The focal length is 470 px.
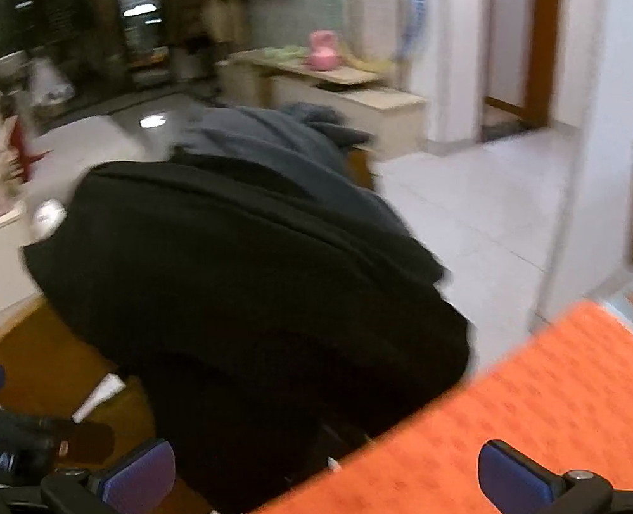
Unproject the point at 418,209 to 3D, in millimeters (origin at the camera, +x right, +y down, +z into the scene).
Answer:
(479, -233, 2184)

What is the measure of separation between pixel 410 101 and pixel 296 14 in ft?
4.664

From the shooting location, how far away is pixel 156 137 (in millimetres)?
3422

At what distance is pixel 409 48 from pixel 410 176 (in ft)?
2.596

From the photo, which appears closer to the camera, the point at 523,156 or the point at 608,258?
the point at 608,258

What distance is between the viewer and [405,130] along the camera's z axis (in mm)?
2626

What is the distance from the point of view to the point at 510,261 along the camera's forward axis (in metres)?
1.825

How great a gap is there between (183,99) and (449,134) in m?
2.758

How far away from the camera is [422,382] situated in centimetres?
35.3

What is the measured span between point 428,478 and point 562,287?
1.232 metres

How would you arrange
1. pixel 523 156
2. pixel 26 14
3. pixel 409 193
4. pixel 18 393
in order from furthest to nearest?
pixel 26 14 → pixel 523 156 → pixel 409 193 → pixel 18 393

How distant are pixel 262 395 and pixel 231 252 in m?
0.111

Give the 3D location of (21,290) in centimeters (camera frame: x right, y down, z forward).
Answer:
(-121.3, 9.8, 165.9)

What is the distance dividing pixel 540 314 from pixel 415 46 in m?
1.785

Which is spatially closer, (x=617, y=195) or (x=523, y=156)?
(x=617, y=195)

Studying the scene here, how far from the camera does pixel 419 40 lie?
246.1 centimetres

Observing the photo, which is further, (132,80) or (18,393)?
(132,80)

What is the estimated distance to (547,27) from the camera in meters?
2.831

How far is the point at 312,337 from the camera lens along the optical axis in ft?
1.003

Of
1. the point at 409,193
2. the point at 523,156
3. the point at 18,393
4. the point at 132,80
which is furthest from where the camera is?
the point at 132,80

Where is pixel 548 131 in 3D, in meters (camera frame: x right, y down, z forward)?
(1.712, -0.996, 3.134)

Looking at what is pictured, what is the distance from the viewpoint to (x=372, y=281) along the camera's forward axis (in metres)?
0.308

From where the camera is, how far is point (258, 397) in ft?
1.112
